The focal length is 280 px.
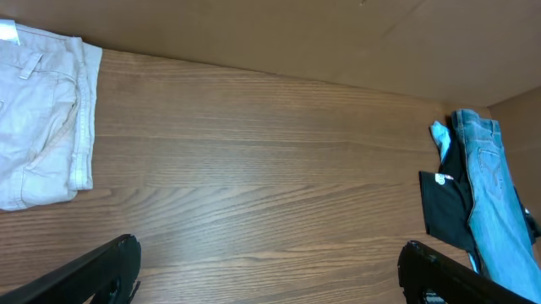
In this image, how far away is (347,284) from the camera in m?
0.546

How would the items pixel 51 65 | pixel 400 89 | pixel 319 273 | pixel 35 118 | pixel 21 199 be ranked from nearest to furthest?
pixel 21 199, pixel 35 118, pixel 51 65, pixel 319 273, pixel 400 89

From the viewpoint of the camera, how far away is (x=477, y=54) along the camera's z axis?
0.610 metres

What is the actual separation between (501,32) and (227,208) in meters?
0.637

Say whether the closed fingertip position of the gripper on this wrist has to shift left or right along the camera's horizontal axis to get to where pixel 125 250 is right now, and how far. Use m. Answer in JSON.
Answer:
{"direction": "left", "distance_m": 0.045}

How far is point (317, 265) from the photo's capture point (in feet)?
1.747

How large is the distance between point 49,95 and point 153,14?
0.194 meters

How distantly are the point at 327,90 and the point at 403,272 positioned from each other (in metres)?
0.622

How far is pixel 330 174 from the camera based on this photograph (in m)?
0.607

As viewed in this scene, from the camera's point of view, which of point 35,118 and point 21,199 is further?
point 35,118

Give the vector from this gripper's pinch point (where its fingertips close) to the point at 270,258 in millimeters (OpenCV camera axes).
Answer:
(0, 160, 406)

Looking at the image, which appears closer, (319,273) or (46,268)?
(46,268)

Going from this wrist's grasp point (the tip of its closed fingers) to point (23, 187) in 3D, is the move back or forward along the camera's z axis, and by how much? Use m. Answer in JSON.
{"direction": "forward", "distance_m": 0.245}

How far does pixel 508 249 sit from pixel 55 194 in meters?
0.964

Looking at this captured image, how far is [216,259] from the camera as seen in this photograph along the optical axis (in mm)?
464

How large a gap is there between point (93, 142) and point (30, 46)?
172 millimetres

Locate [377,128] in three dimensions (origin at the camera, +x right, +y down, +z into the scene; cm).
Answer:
(27.3, -6.2, 70.7)

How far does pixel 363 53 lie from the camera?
576 millimetres

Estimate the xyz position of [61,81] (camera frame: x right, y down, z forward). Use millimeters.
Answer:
(-309, -105, 399)

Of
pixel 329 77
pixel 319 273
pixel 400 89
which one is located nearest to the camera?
pixel 319 273

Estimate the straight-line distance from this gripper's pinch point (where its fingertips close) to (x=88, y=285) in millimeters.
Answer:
53

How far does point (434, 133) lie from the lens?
77.9 cm

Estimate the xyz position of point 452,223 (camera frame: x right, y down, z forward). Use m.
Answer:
(0.467, 0.182, 0.701)

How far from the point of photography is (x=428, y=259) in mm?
78

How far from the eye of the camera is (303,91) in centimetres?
64.5

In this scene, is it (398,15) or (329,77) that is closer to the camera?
(398,15)

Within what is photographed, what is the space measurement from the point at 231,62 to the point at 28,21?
331 millimetres
